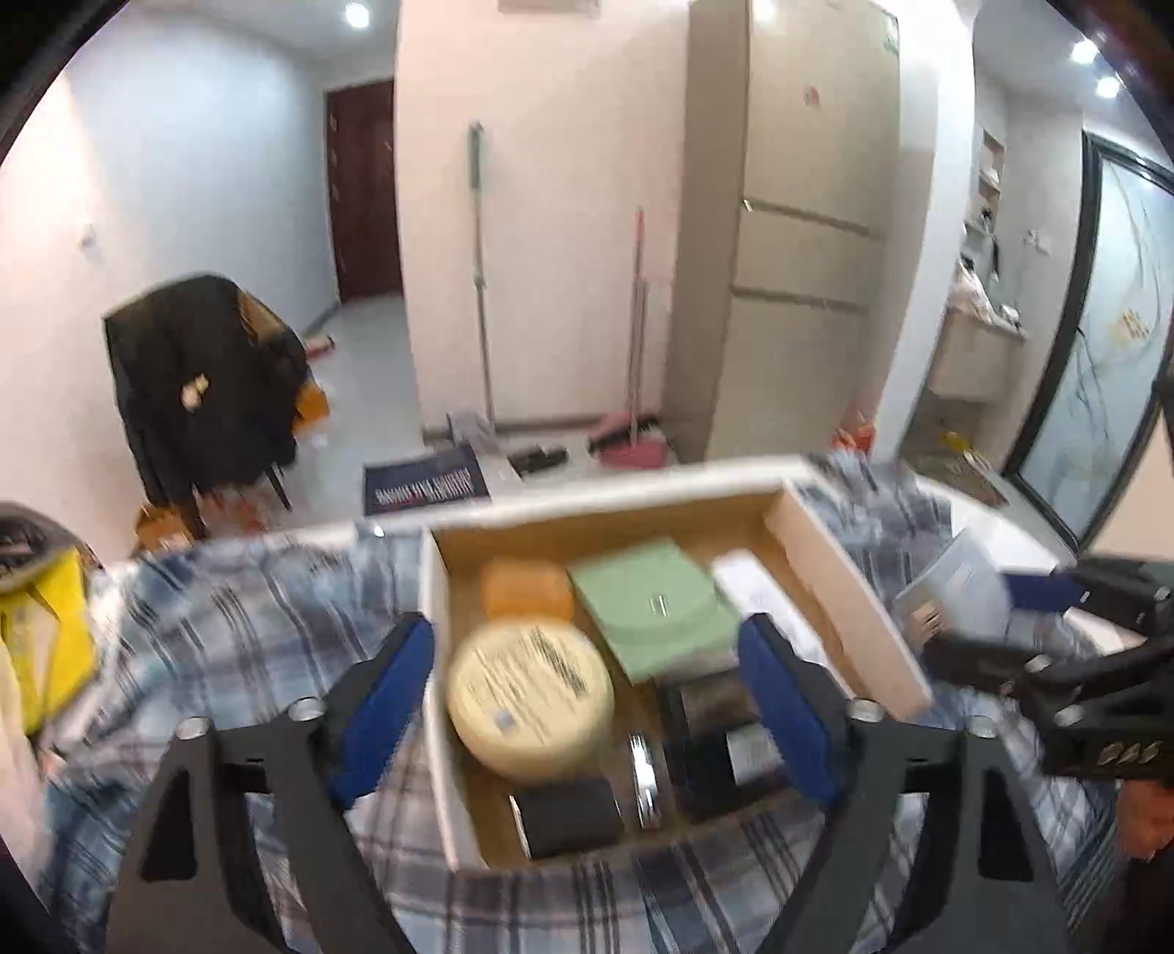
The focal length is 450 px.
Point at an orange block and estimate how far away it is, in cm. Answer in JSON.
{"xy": [527, 588], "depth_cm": 20.0}
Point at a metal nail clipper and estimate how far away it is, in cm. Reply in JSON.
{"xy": [644, 771], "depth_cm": 18.6}
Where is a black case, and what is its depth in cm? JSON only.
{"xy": [723, 742], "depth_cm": 15.7}
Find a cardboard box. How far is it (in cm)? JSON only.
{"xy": [844, 588], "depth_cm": 24.0}
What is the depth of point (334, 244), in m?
3.108
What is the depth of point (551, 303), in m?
1.457
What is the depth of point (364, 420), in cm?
185.5
